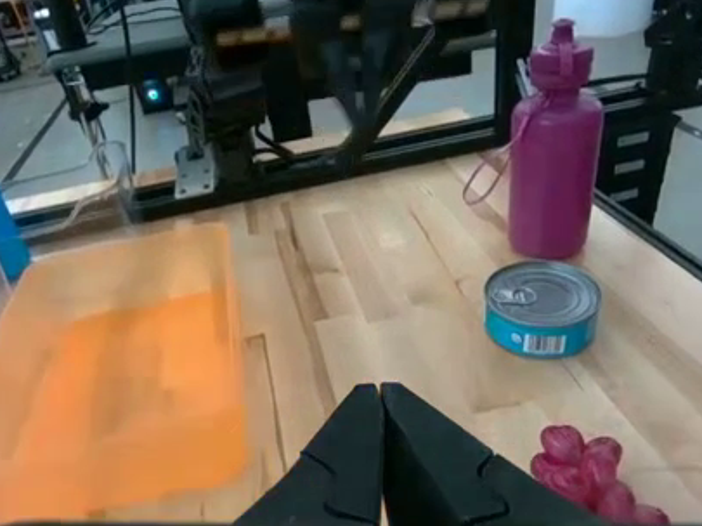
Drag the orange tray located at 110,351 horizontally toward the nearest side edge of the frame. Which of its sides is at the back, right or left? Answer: right
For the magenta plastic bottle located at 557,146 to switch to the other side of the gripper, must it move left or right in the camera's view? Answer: left
